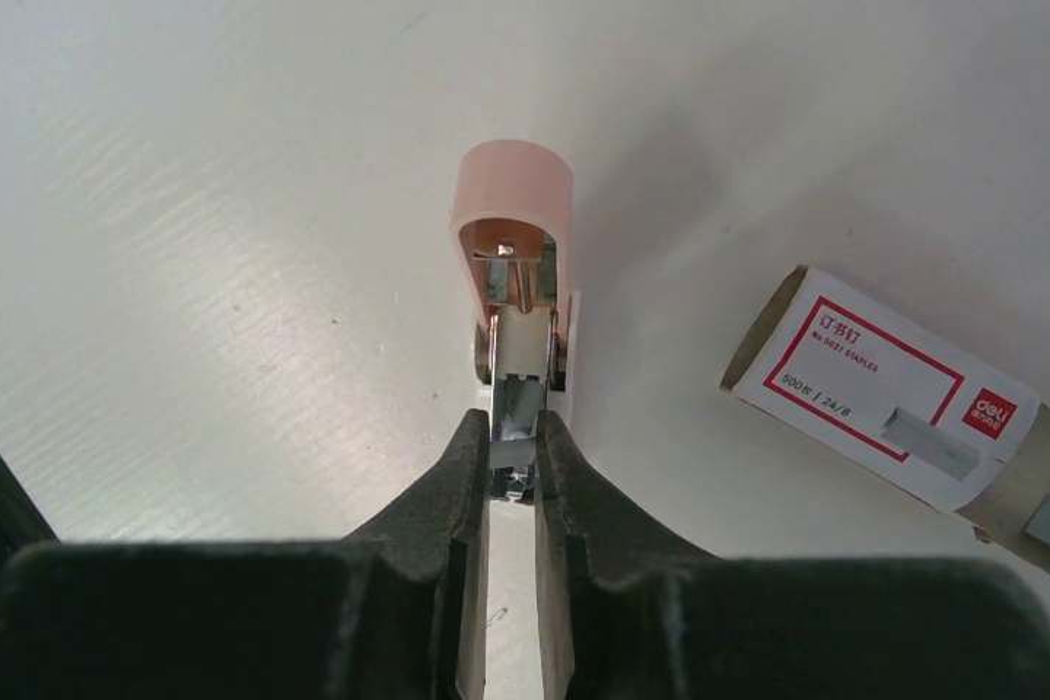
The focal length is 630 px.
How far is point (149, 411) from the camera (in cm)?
19.6
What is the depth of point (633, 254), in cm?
17.6
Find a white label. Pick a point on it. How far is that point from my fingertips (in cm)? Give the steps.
Where the fingertips would meet: at (513, 422), depth: about 14.9 cm
White label: at (853, 375), depth: about 15.6 cm
Ahead = object depth - fingertip depth = 15.6 - 14.9 = 0.7 cm
Right of the fingertips: about 8.5 cm
Down from the fingertips: about -1.1 cm
Distance = sqrt(ahead^2 + right^2 + down^2) = sqrt(0.7^2 + 8.5^2 + (-1.1)^2) = 8.6 cm
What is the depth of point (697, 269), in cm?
17.4
